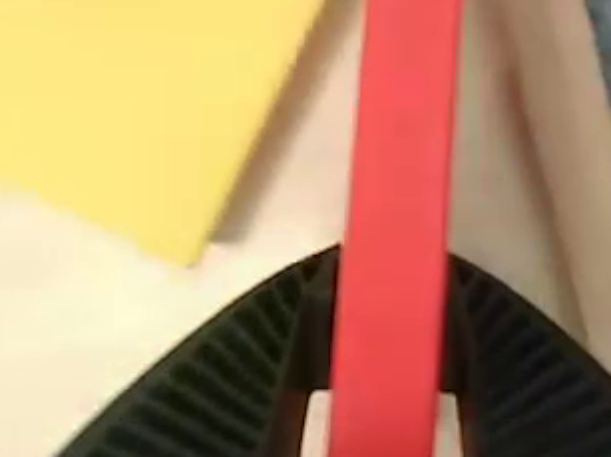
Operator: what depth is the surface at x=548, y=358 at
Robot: 10.2 cm.
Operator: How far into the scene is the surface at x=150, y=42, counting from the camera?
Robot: 12.0 cm.
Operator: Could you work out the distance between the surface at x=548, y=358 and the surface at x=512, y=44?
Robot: 4.4 cm.
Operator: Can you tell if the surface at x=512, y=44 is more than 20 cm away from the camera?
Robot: No.
